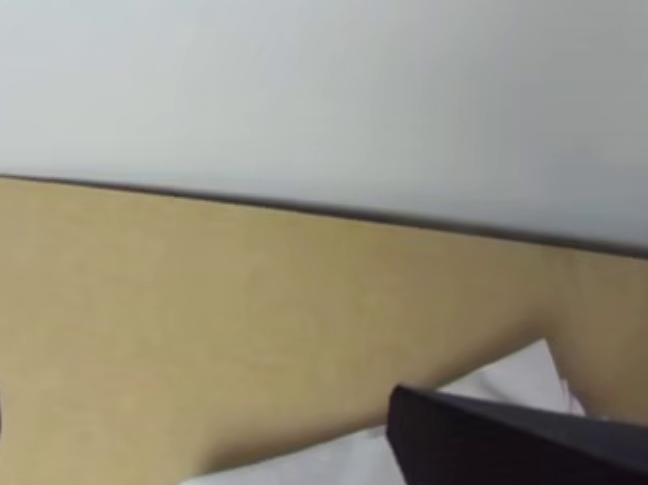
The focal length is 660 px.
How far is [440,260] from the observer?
57.7 centimetres

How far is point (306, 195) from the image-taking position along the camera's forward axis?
58.2cm

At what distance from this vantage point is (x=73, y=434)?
426 millimetres

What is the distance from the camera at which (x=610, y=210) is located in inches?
24.42

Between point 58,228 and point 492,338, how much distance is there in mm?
373

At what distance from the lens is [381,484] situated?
17.41 inches

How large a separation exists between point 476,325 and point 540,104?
0.621 ft

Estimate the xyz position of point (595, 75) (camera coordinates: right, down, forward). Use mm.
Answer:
(213, -125, 468)

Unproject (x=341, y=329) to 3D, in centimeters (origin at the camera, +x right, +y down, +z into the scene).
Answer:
(1.4, 6.8, 52.0)

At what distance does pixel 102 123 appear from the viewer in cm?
48.9

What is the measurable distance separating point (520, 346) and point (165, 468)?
310mm

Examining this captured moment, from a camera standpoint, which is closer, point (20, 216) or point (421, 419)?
point (421, 419)

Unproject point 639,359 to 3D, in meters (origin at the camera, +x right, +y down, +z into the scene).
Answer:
(0.304, 0.110, 0.572)

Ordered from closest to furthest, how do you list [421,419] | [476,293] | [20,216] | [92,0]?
[421,419] < [92,0] < [20,216] < [476,293]

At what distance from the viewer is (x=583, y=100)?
1.616ft

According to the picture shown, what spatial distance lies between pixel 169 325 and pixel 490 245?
0.30m

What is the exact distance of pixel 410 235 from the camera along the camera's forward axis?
1.917 ft

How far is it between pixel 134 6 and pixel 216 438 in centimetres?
30.2

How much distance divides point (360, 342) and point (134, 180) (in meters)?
0.23

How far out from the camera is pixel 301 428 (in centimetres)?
46.9

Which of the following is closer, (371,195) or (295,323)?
(295,323)

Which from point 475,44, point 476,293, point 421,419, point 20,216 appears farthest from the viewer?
point 476,293

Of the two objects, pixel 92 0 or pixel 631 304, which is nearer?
pixel 92 0
